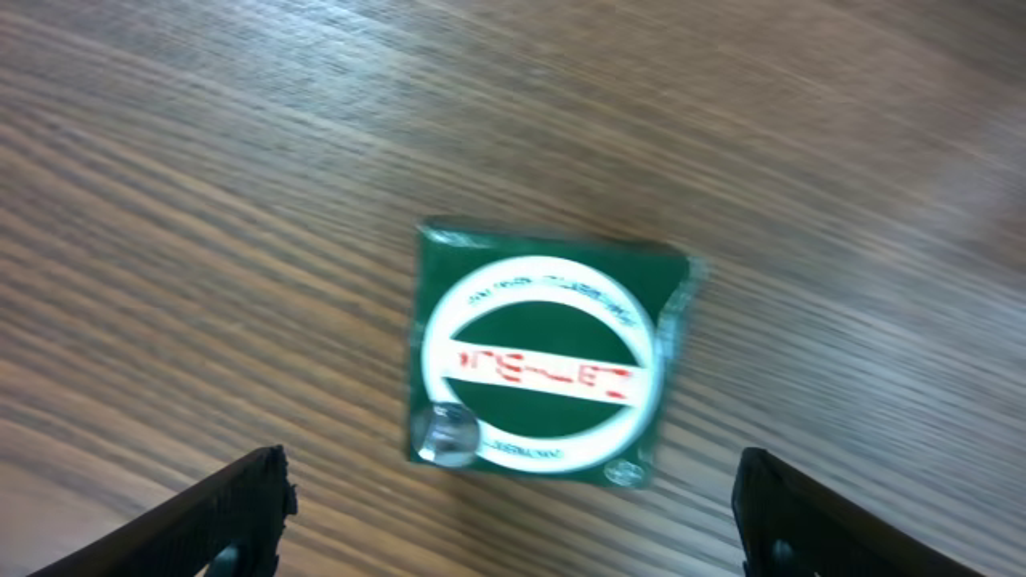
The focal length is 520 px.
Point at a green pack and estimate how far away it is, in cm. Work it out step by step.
Location: (547, 337)
Edge pixels: (410, 337), (671, 370)
Span in pixels = √((671 − 410)² + (370 − 337)²) = 263 px
Physical span ≈ 6.9 cm
Distance = focal length × physical span ÷ span in pixels = 520 × 6.9 ÷ 263 = 13.6 cm
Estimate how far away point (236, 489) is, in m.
0.08
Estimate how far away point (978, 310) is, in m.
0.15
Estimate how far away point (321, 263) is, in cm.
14.6
